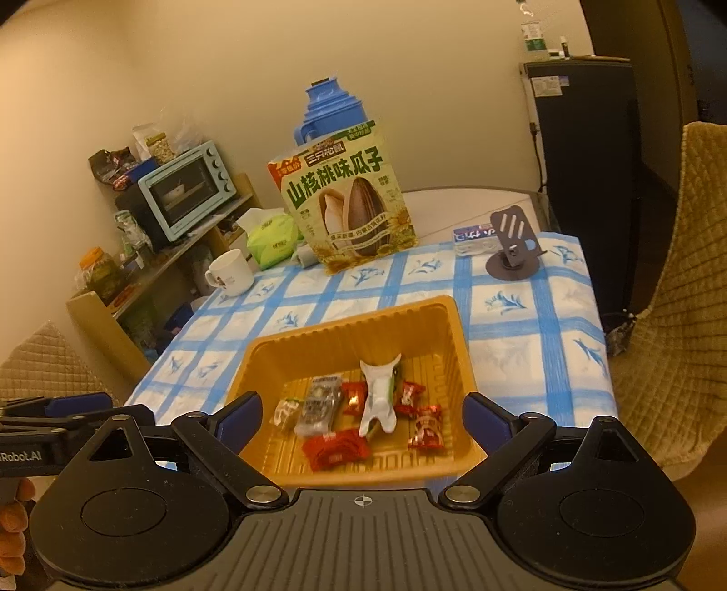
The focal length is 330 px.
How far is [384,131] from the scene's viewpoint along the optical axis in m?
1.107

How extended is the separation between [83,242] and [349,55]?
128.0 centimetres

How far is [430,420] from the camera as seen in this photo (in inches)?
12.73

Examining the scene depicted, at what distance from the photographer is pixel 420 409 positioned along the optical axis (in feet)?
1.120

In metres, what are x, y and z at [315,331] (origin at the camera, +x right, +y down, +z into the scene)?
(-0.059, 0.021, 0.420)

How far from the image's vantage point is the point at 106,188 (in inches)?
43.85

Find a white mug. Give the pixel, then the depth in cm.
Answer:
[230,273], 69.8 cm

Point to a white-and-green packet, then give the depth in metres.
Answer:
(380, 393), 0.360 metres

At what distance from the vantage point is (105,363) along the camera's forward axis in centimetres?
110.9

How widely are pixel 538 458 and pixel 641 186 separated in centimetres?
97.0

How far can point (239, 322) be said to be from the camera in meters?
0.636

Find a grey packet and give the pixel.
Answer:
(318,405)

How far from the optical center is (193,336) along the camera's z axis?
2.173 ft

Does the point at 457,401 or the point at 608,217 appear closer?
the point at 457,401

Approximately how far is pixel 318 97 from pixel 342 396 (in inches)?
21.93

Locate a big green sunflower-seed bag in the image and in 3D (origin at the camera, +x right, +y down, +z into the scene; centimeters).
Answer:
[348, 200], at (-2.5, -19.8, 56.9)

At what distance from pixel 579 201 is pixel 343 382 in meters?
0.798

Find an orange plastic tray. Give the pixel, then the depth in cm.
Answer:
(264, 359), 44.0 cm

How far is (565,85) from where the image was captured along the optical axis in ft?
1.866

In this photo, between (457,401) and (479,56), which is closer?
(457,401)

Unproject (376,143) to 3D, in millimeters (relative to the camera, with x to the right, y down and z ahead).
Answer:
(24, -282, 511)

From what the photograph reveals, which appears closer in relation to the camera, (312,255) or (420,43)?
(312,255)
